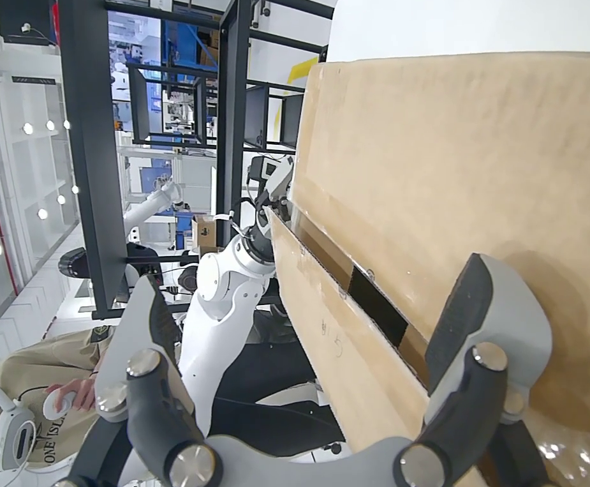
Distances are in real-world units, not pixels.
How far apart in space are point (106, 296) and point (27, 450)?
0.425m

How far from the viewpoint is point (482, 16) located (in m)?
0.266

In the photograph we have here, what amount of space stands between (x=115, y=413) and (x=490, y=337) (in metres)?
0.097

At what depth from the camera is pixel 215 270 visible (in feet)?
1.530

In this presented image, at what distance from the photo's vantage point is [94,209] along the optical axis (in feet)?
2.360

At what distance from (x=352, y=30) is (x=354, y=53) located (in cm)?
4.2

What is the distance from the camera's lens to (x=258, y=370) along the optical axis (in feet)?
2.855

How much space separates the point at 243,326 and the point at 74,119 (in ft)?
1.789

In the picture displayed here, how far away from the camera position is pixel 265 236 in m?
0.417

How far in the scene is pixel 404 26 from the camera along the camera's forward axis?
375 millimetres

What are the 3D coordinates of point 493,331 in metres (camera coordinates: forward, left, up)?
(0.075, -0.051, -0.023)

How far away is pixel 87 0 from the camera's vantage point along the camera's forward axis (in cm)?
63.5

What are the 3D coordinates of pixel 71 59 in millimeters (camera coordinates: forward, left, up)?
(602, 438, 358)

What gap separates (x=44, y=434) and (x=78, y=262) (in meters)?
1.027

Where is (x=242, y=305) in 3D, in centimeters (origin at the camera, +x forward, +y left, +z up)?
(48.2, 8.3, -9.9)

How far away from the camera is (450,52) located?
0.308 m

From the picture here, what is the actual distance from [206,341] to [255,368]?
0.422 m

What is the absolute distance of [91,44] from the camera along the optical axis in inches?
27.07
